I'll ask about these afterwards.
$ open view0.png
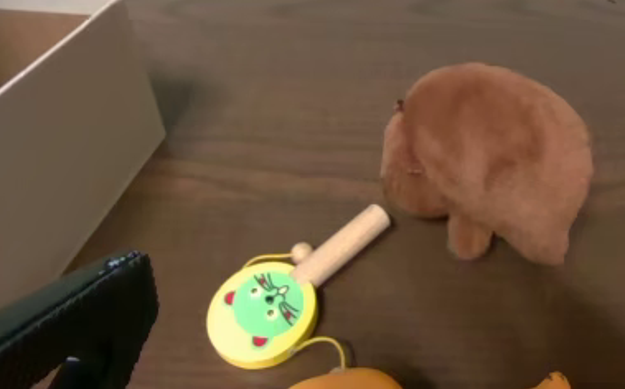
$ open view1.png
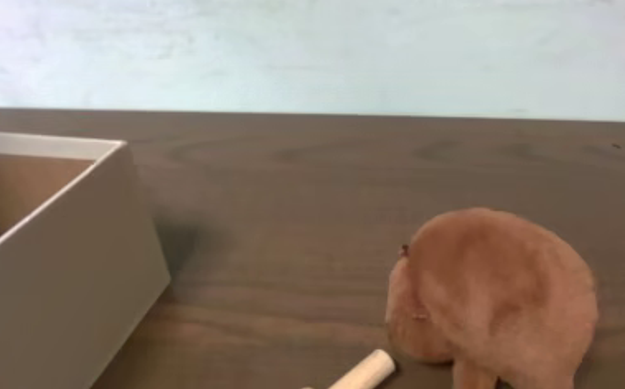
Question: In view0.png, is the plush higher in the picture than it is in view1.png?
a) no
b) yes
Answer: b) yes

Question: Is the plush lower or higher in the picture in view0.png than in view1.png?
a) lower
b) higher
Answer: b) higher

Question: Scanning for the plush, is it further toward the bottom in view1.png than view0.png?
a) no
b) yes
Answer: b) yes

